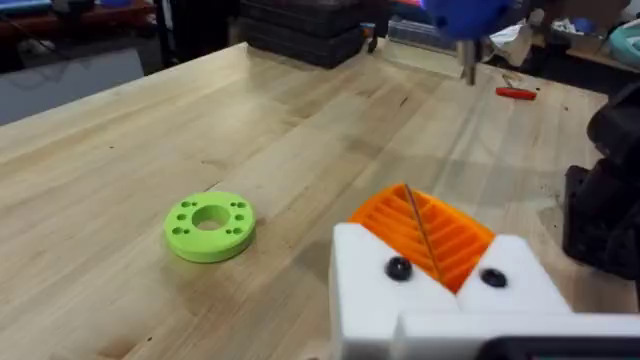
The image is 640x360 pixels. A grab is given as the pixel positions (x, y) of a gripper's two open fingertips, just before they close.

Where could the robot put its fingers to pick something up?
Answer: [[160, 237], [208, 227]]

